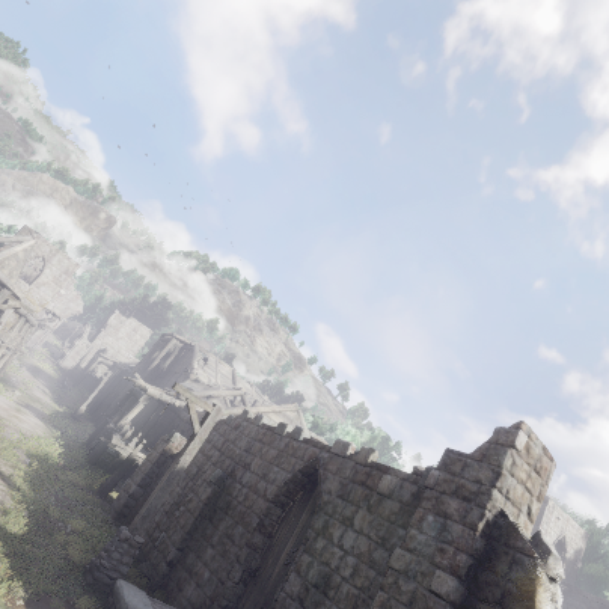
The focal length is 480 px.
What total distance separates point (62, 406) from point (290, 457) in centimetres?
3973

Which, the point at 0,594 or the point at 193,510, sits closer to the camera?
the point at 0,594

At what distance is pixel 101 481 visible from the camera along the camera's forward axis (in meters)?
21.6

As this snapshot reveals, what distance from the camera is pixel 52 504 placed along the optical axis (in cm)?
1542

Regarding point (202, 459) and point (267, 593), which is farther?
point (202, 459)

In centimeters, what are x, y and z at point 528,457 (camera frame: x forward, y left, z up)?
(804, -383, -262)

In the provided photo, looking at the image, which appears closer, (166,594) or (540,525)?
(166,594)

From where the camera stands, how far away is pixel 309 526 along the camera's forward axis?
10.8 meters

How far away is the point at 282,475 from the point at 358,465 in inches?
108

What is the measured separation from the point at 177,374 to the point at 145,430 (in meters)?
14.2

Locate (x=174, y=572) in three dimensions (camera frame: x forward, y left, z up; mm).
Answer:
(13529, 3479, -7291)

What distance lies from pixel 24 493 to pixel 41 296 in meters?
37.9

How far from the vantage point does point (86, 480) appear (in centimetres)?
2063

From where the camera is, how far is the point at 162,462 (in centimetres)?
1896

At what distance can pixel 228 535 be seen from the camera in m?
12.9

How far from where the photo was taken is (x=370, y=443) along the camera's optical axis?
39568 millimetres

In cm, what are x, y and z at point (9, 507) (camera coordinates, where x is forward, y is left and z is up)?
(1230, 709, -494)

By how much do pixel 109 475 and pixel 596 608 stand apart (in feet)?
93.6

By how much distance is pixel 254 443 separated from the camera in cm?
1476

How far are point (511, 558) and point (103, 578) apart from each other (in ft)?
30.4

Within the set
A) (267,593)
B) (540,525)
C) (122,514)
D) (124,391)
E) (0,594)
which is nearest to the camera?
(0,594)

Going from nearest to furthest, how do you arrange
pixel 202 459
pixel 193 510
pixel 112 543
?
pixel 112 543, pixel 193 510, pixel 202 459

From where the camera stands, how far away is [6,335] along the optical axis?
3085 cm
